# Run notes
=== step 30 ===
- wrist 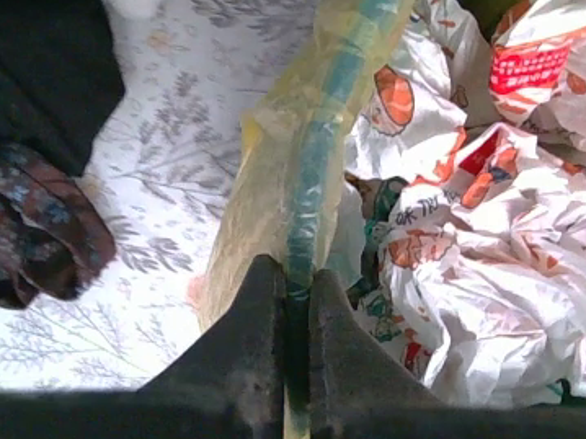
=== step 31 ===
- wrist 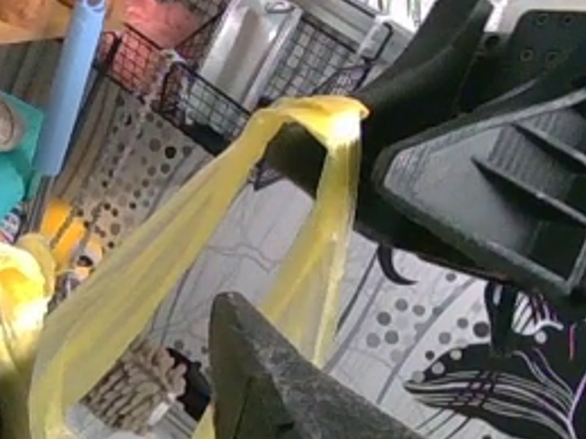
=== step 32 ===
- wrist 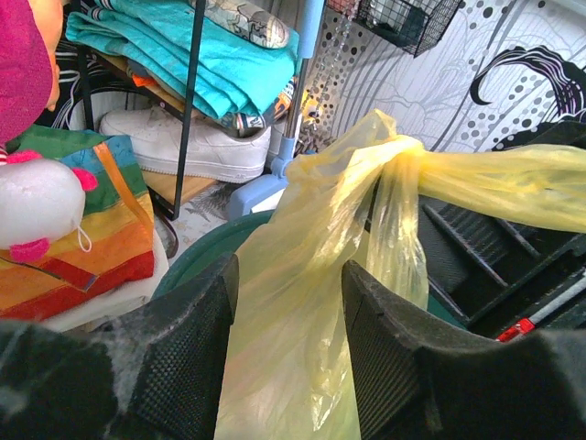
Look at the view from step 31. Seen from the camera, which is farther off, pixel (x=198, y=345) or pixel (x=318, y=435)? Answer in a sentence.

Between pixel (x=318, y=435) and pixel (x=198, y=345), the one that lies farther from the camera is pixel (x=198, y=345).

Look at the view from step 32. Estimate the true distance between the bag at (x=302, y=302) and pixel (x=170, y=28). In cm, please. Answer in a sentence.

The 3D distance between the bag at (x=302, y=302) and pixel (x=170, y=28) comes to 42.8 cm.

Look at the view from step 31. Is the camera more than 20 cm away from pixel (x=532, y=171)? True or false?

True

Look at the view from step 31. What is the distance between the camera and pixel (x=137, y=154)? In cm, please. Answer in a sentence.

Pixel (x=137, y=154) has a depth from the camera of 101.6 cm.

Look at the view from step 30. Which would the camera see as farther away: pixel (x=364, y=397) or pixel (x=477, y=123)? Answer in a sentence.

Between pixel (x=364, y=397) and pixel (x=477, y=123), the more distant from the lens is pixel (x=477, y=123).

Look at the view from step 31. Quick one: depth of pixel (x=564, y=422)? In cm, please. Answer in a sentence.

Pixel (x=564, y=422) is at a depth of 88.1 cm.

